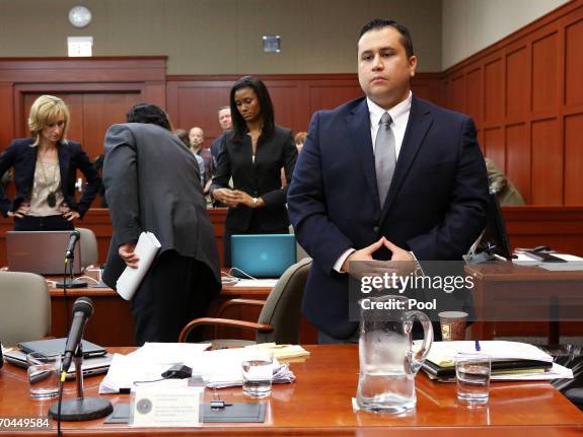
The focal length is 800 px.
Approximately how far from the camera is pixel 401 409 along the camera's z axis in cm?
158

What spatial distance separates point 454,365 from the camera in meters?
1.81

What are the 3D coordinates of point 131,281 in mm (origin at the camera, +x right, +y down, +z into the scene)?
(-641, 251, 3181)

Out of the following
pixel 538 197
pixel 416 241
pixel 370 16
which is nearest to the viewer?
pixel 416 241

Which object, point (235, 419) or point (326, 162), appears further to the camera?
point (326, 162)

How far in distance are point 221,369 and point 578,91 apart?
220 inches

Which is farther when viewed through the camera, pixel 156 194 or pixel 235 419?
pixel 156 194

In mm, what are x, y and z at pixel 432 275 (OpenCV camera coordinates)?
(374, 150, 2107)

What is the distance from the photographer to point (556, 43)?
6.96 metres

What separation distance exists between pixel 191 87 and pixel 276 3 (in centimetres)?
160

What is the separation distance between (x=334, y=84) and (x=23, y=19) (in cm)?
419

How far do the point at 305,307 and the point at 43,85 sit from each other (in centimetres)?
902

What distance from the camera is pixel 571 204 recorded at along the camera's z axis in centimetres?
680

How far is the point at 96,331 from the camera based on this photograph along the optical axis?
369cm

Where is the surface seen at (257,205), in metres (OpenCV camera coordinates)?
(-0.18, -0.07, 4.16)

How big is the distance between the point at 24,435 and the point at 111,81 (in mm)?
9464

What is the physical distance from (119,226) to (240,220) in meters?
1.15

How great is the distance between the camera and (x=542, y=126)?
734 centimetres

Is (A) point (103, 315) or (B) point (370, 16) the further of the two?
(B) point (370, 16)

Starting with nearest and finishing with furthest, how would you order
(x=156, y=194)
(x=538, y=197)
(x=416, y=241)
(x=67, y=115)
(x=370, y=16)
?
(x=416, y=241) < (x=156, y=194) < (x=67, y=115) < (x=538, y=197) < (x=370, y=16)

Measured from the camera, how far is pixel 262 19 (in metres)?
10.6

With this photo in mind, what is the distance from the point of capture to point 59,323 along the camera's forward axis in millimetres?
3621

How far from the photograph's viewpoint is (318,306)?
2328 millimetres
